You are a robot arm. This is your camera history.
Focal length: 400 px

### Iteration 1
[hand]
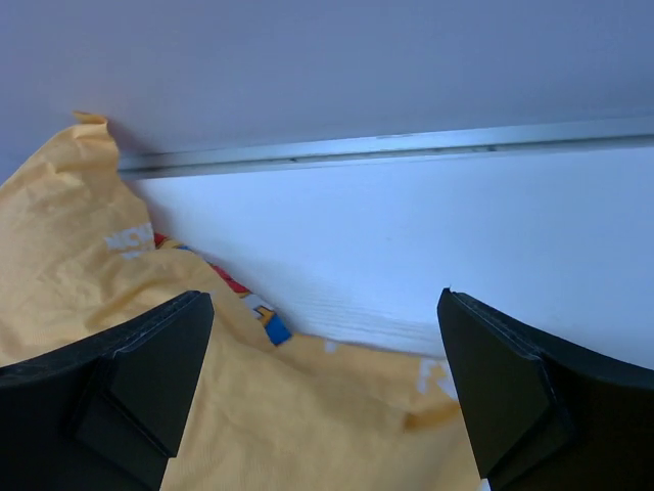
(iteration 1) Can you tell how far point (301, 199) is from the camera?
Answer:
0.497 m
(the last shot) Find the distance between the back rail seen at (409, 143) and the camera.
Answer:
0.462 m

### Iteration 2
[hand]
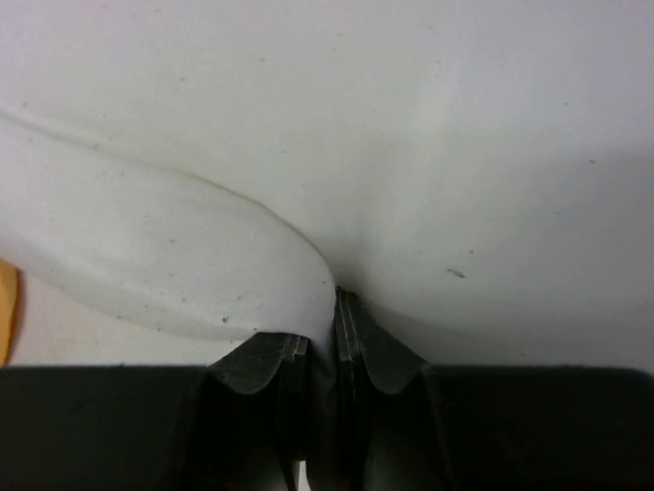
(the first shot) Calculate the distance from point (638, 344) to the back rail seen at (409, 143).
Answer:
0.289 m
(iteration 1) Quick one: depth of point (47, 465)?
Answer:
0.066 m
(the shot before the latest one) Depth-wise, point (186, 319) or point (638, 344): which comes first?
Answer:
Point (186, 319)
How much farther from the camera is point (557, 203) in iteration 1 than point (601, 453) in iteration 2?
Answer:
0.353 m
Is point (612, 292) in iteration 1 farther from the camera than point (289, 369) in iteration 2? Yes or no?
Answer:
Yes
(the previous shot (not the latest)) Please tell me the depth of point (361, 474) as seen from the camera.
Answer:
0.290 m
